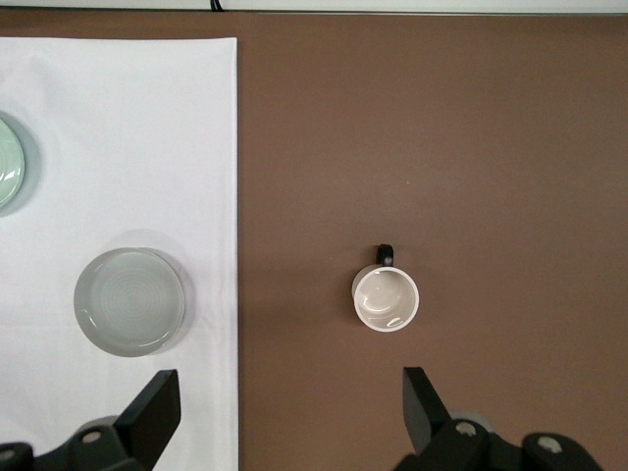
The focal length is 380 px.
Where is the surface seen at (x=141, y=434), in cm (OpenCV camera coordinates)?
(-5.4, 6.2, 11.7)

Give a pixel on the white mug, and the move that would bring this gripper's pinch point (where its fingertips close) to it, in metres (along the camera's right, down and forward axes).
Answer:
[385,299], offset (0.125, 0.045, 0.471)

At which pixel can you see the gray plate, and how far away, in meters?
(129, 301), 0.638 meters

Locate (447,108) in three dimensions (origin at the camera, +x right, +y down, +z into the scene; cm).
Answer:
(21.7, -21.3, 62.6)

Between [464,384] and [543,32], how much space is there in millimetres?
600

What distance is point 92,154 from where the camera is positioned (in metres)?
0.63

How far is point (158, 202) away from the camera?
63.5cm

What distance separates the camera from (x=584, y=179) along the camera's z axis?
0.63 meters

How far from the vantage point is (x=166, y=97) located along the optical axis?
24.76 inches

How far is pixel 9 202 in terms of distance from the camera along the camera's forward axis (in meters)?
0.64

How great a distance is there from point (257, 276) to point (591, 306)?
0.57 meters

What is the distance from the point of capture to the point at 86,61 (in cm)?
62.8

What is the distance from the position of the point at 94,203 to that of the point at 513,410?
79.5 cm

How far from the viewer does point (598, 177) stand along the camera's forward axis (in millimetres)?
628

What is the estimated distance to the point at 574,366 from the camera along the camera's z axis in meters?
0.64

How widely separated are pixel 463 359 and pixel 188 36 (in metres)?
0.71
